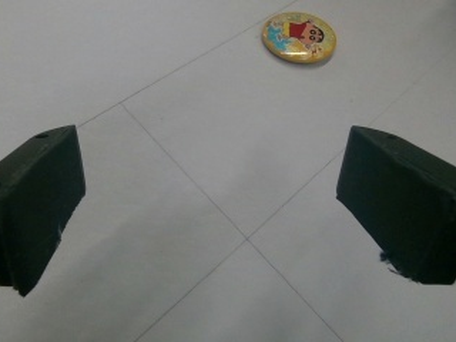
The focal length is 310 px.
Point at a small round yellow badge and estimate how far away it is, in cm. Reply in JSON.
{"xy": [298, 36], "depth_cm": 18.2}
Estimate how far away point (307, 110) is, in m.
0.164
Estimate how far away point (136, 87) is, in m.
0.165
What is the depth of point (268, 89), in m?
0.170
